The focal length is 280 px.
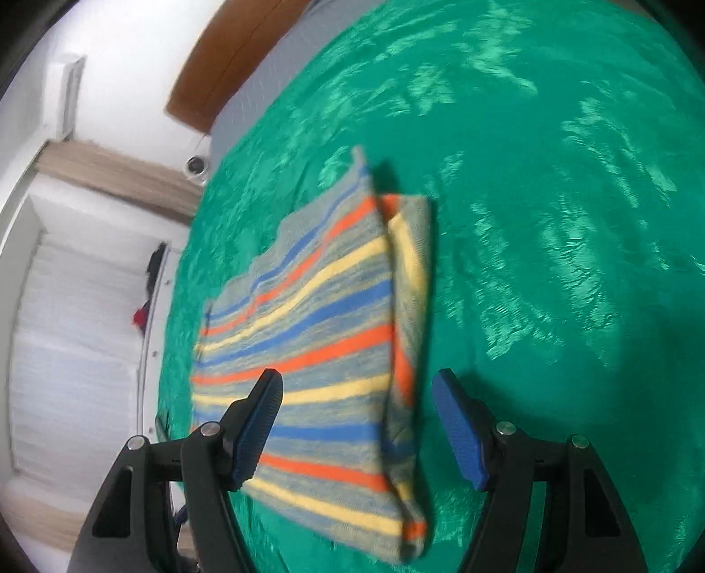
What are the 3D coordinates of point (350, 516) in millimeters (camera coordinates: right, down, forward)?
(-2, 140, 124)

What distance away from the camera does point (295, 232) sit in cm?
24.7

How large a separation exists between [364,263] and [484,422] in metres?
0.119

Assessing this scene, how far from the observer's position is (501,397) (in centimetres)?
9.9

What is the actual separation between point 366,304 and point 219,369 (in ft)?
0.877

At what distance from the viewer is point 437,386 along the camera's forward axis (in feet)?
0.336

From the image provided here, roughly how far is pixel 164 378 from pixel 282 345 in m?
0.816

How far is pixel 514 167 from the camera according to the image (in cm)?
12.1

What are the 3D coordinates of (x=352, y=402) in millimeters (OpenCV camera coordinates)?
(0, 66, 147)

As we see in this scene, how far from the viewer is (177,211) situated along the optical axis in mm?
2006

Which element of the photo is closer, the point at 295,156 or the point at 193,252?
the point at 295,156

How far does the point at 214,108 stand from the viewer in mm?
1372

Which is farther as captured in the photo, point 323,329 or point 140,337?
point 140,337

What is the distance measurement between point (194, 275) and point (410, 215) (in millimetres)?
666

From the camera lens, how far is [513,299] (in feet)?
0.358

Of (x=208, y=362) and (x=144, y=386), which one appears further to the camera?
(x=144, y=386)

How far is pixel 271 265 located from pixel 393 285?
16.4cm

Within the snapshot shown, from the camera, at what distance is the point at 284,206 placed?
1.037ft

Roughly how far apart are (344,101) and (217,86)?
5.277ft

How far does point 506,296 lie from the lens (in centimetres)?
11.2

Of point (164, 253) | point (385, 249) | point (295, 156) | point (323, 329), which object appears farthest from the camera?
point (164, 253)

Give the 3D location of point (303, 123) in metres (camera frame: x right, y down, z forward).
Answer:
(-0.079, -0.266, 0.386)

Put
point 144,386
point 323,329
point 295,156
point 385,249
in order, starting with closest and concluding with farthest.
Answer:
point 385,249, point 323,329, point 295,156, point 144,386
